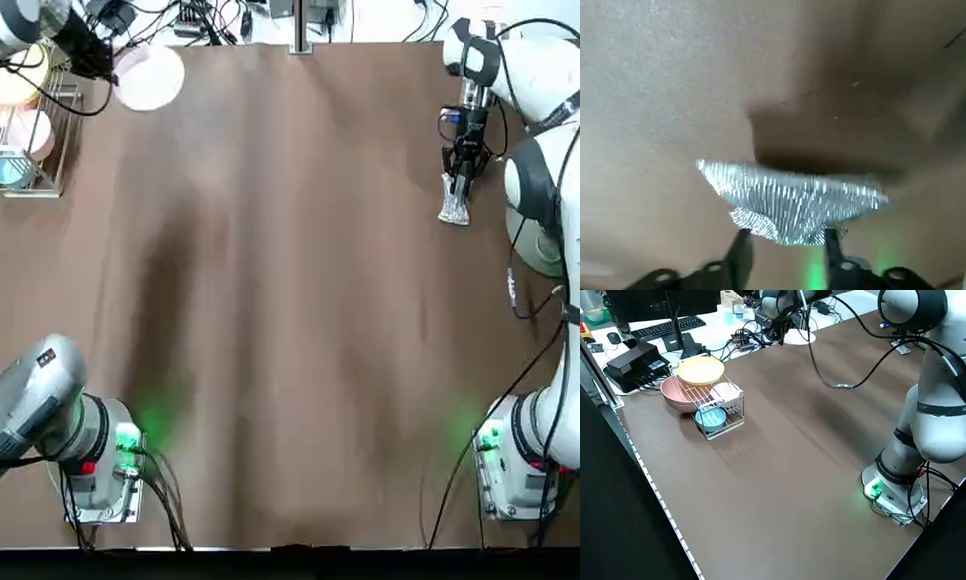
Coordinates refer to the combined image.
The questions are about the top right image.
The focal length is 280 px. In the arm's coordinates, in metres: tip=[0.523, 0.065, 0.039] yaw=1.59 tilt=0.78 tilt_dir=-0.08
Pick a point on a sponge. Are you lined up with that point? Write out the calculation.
Sponge: at (790, 196)
Where the gripper would land if lowered straight down: (789, 240)
Offset right in the image: about 0.002 m
Offset up in the image: about 0.050 m
Image right, in the arm's axes = (cos(yaw), sin(yaw)) = (cos(1.59), sin(1.59)) = (-0.019, 1.000)
Image up, in the arm's axes = (-sin(yaw), cos(yaw)) = (-1.000, -0.019)
Move = offset right * image right + offset up * image up = 0.002 * (-0.019, 1.000) + 0.050 * (-1.000, -0.019) = (-0.050, 0.001) m
New position = tip + move = (0.523, 0.065) + (-0.050, 0.001) = (0.473, 0.066) m
Length of the move = sqrt((-0.050)^2 + 0.001^2) = 0.050 m
Lined up (within 0.02 m)? 0.050 >= 0.02, so no
